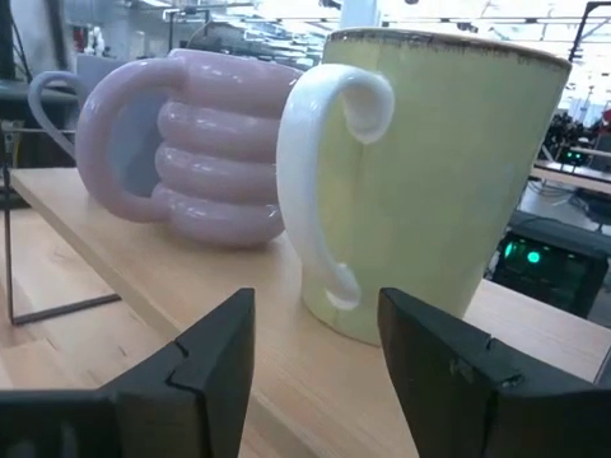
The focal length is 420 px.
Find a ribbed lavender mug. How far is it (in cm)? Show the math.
Location: (214, 197)
Opposite edges: (174, 229), (194, 51)
Size in the image = sqrt((194 - 174)**2 + (229 - 51)**2) = 179 px
Physical size ~ 9.5 cm
Distance = focal length * physical size / size in the image = 420 * 9.5 / 179 = 22.3 cm
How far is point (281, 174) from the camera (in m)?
0.13
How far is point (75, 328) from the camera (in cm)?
39.5
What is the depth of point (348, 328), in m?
0.17
